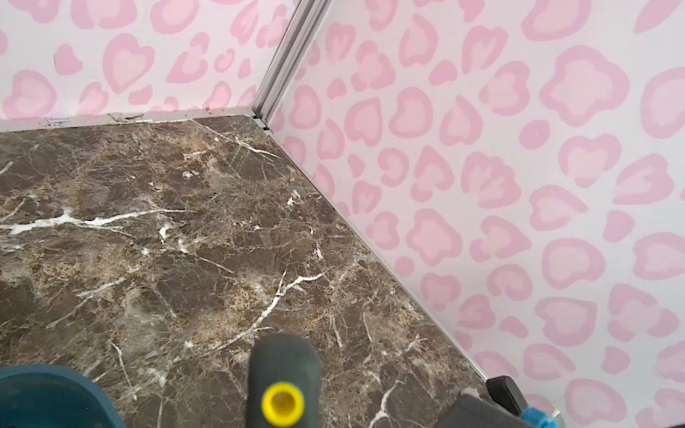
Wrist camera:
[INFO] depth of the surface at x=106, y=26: 46.5 cm
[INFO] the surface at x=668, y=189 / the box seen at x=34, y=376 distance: 66.8 cm
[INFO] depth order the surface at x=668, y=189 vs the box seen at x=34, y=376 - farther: the surface at x=668, y=189
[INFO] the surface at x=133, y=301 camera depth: 35.7 cm
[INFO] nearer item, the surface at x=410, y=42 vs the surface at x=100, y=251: the surface at x=100, y=251
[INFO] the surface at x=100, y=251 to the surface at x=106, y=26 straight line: 25.8 cm
